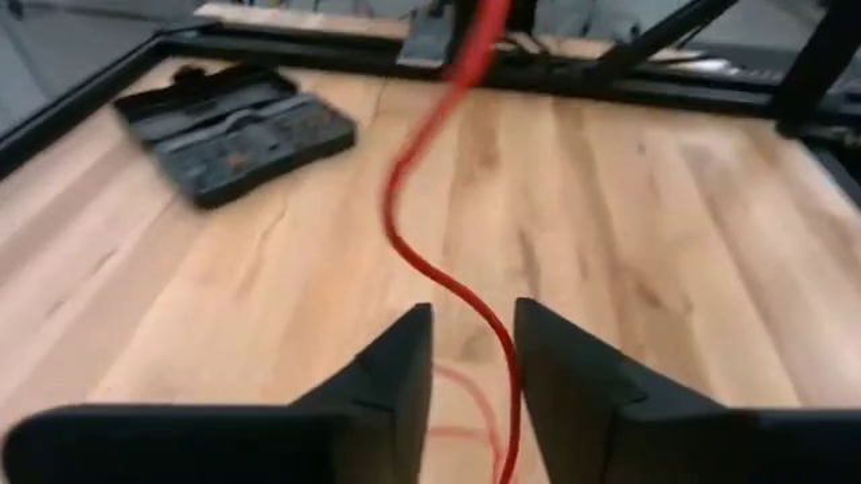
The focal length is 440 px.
- Left or right of the claw is the dark tool case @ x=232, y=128?
A. right
B. left
- B. left
- Project the fingertip-to-dark tool case vector onto the approach axis: how long is it?
A. 239.6 cm
B. 29.9 cm
C. 119.7 cm
D. 59.9 cm
- B. 29.9 cm
- Vertical offset of the dark tool case w.r.t. gripper axis, end-effector frame.
A. down by 2.2 cm
B. up by 2.2 cm
- B. up by 2.2 cm
